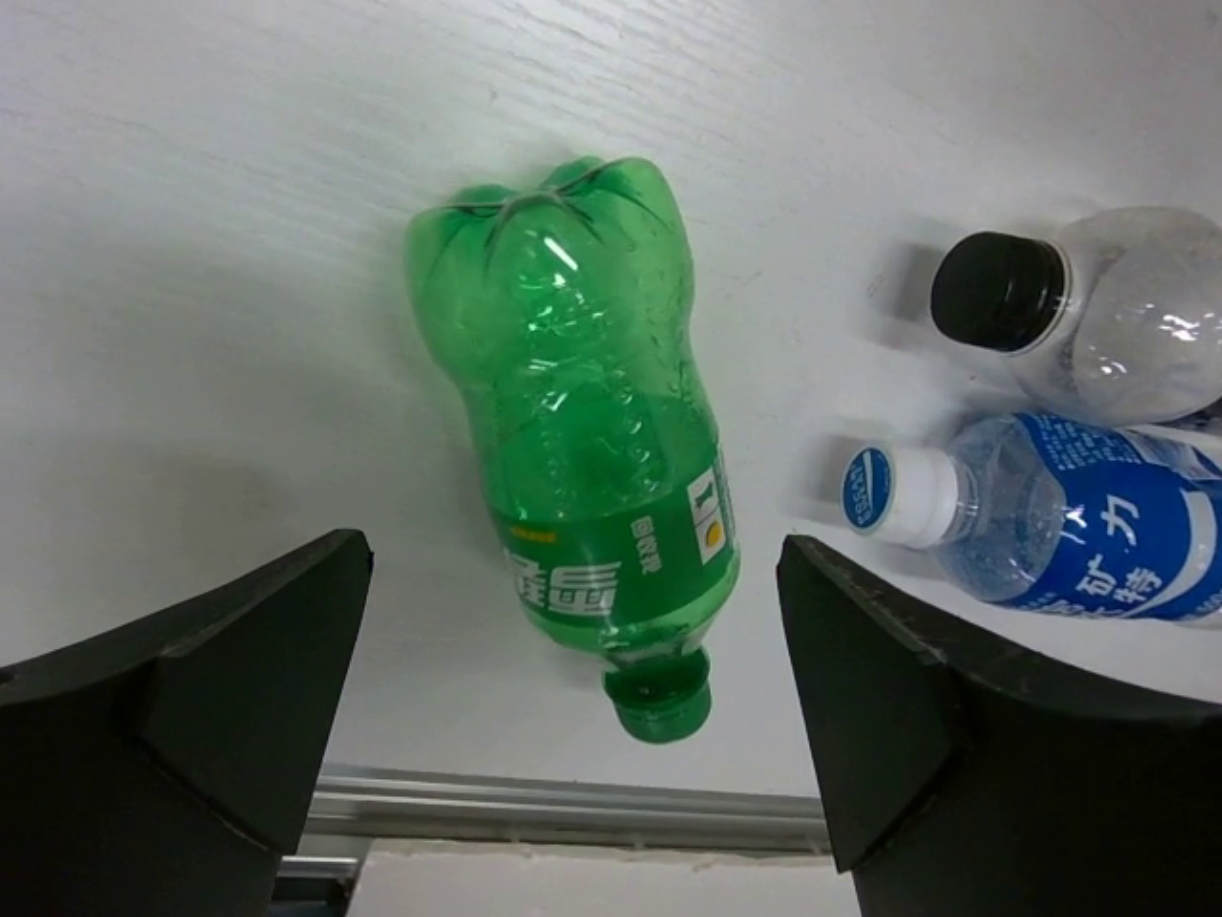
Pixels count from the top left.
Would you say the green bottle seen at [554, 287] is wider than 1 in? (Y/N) Y
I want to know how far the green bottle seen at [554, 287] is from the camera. Roughly 148 mm from the viewpoint.
